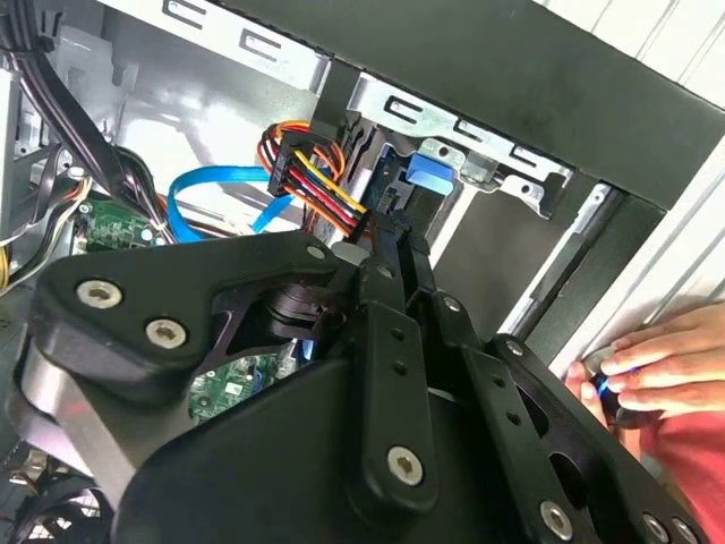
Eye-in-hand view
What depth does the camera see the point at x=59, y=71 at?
Close to 22.7 cm.
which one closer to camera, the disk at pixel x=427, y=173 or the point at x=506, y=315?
The disk at pixel x=427, y=173 sits closer.
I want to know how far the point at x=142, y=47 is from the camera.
Maybe 27.6 cm.
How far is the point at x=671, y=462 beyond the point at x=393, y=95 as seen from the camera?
It's 48.7 cm farther away.
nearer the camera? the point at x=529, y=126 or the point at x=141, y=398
The point at x=141, y=398, by the look of it.
